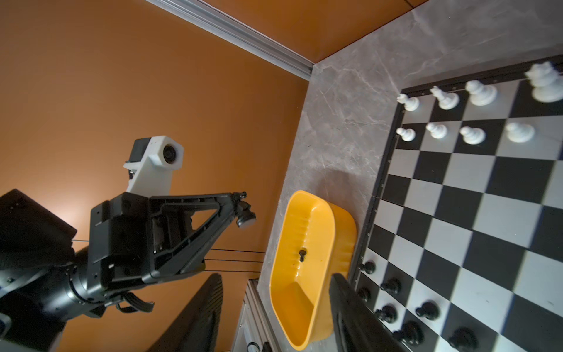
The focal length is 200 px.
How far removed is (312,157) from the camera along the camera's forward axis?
52.2 cm

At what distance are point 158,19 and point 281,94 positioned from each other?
0.38 metres

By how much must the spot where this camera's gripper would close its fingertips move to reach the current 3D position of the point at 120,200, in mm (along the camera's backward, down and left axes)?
(-66, -28, 125)

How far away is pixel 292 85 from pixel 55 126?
0.64m

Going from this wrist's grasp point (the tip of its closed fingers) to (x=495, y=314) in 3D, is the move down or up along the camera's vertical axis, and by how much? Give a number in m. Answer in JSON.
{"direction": "down", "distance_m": 0.068}

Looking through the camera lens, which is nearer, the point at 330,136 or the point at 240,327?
the point at 330,136

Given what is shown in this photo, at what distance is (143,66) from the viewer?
20.39 inches

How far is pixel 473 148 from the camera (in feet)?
0.69

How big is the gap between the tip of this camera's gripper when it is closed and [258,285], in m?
0.64

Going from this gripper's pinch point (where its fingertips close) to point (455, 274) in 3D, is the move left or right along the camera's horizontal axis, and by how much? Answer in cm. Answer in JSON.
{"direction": "right", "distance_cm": 18.7}

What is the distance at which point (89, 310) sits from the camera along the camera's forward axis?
0.18 m

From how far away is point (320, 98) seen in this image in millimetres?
540

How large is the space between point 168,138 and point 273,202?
0.53 metres

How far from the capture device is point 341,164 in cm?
41.7

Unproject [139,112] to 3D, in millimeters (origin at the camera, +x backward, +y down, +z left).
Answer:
(-532, -145, 365)

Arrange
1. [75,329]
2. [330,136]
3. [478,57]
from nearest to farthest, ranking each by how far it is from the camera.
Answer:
[478,57], [330,136], [75,329]

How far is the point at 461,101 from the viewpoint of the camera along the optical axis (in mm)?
228

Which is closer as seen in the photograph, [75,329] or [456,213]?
[456,213]

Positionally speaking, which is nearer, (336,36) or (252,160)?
(336,36)

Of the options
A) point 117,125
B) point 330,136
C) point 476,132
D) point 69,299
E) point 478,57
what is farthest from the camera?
point 117,125

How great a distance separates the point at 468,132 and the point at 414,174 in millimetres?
72

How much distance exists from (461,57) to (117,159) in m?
0.73

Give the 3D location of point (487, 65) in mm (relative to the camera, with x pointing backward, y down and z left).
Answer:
(-231, -115, -249)

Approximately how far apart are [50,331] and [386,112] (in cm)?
49.0

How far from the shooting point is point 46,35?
0.44m

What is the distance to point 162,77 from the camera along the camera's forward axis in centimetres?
53.8

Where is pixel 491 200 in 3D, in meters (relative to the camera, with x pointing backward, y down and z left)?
(-0.190, 0.027, -0.209)
